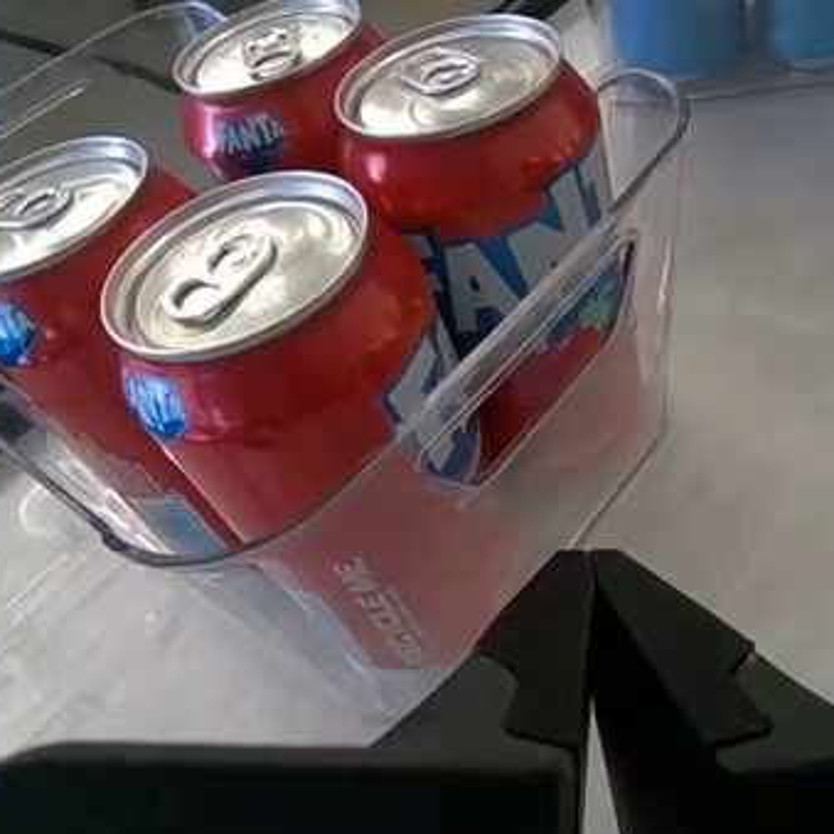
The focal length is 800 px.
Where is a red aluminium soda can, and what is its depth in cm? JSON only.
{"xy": [269, 316], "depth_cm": 13.9}
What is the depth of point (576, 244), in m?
0.187
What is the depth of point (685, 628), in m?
0.080
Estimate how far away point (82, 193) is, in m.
0.177
